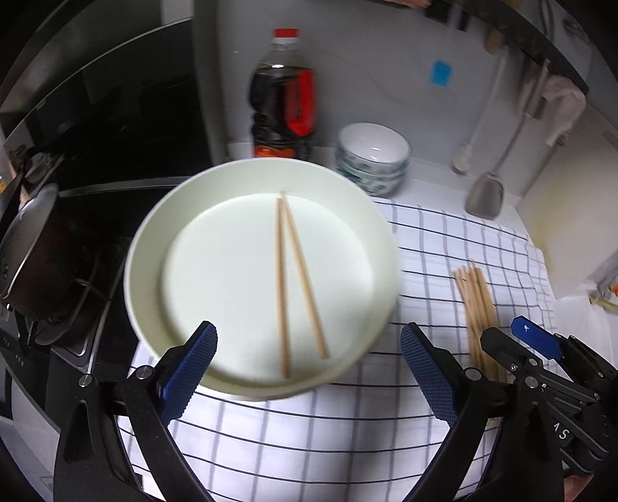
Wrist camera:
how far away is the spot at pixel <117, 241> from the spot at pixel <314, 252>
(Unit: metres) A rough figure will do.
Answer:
0.33 metres
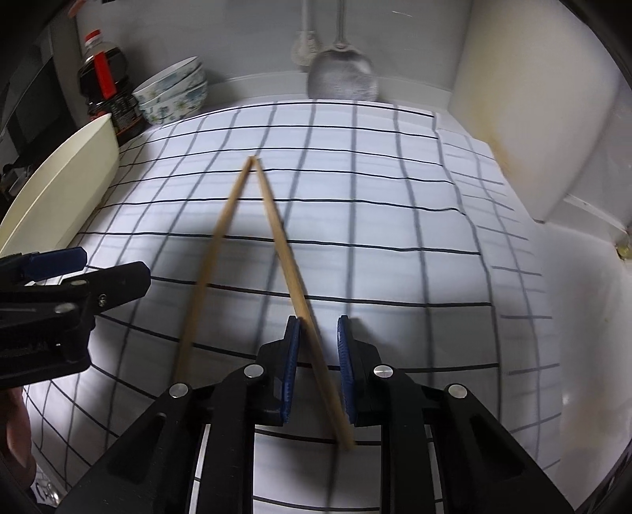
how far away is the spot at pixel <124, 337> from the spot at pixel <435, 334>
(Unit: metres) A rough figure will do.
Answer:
0.20 metres
